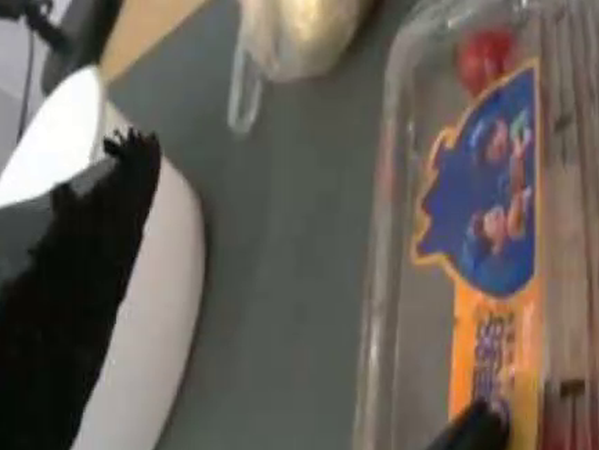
- Does the camera see pixel <433, 238> from a shorter distance than pixel <64, 295>? (Y/N)
- N
- Identify the one closer to the camera: pixel <101, 204> or pixel <273, 205>.
- pixel <101, 204>
- Say the depth of pixel <439, 209>. [centimetres]
- 24.3 cm
- What's farther from the viewpoint: pixel <574, 231> or pixel <385, 226>?
- pixel <385, 226>
